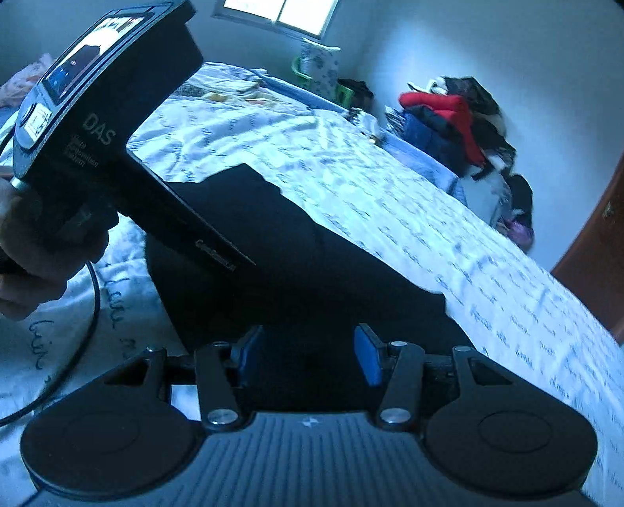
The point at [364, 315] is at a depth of 9.6 inches.
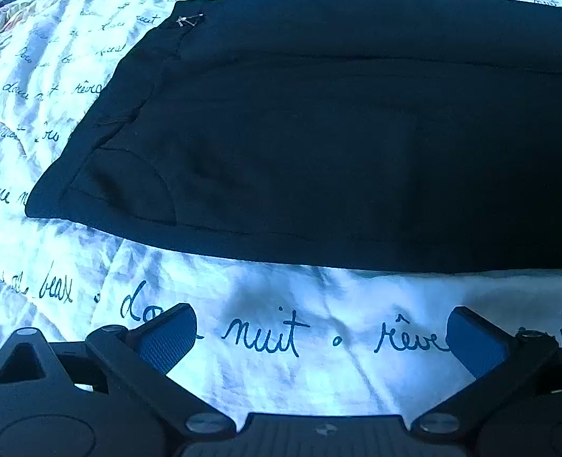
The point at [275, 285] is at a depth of 6.2 inches.
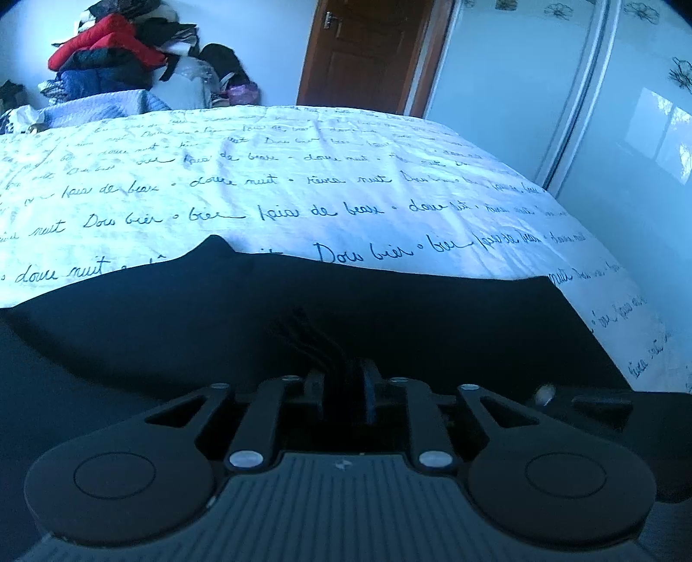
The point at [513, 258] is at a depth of 11.4 inches.
